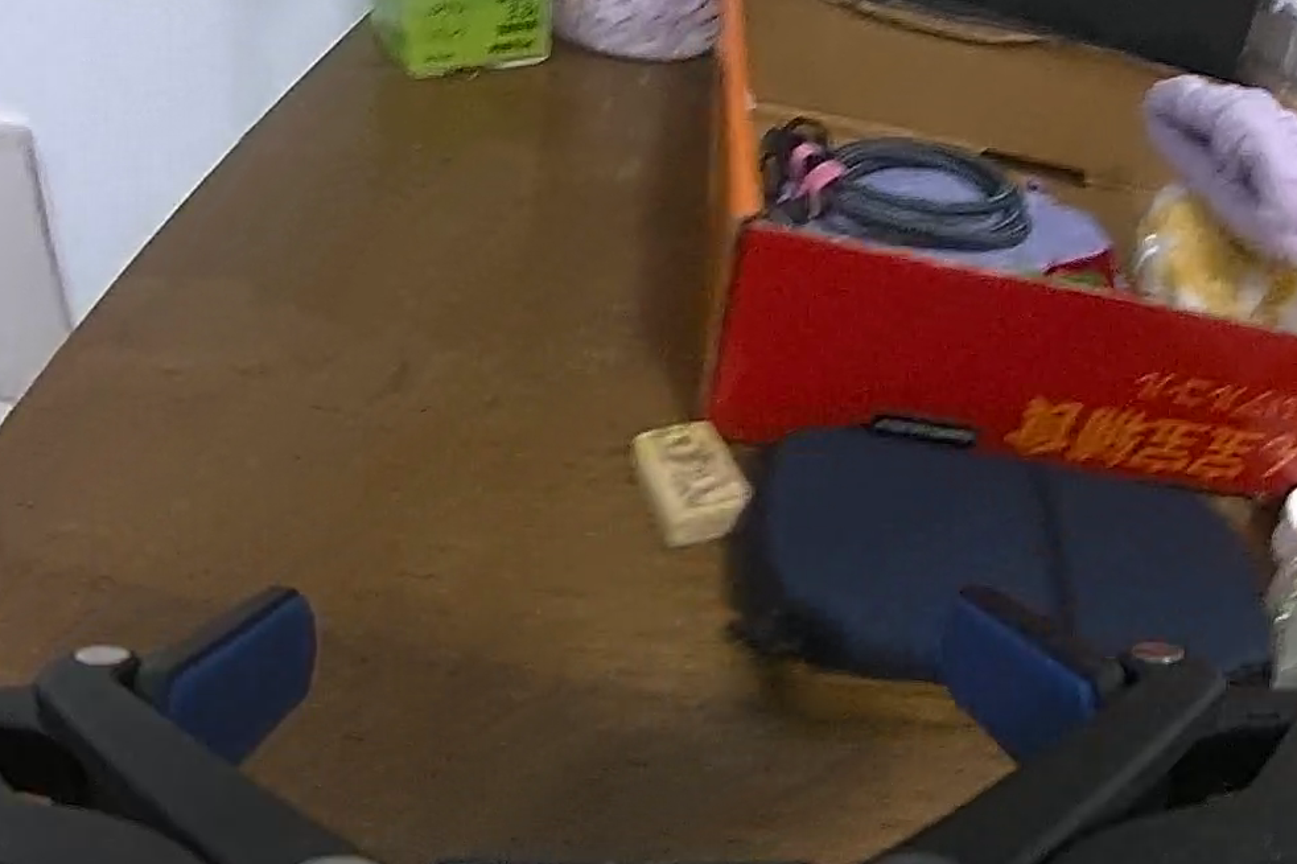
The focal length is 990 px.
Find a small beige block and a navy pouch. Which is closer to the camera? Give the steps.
Small beige block: pixel (695, 481), depth ≈ 24.8 cm
Navy pouch: pixel (970, 546), depth ≈ 21.6 cm
Depths: 21.6 < 24.8
Answer: navy pouch
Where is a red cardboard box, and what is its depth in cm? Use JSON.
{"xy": [1099, 374], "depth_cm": 24.5}
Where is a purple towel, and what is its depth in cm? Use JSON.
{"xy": [1260, 173], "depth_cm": 28.5}
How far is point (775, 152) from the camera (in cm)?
37.7
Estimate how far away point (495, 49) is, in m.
0.455
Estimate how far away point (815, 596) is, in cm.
20.6
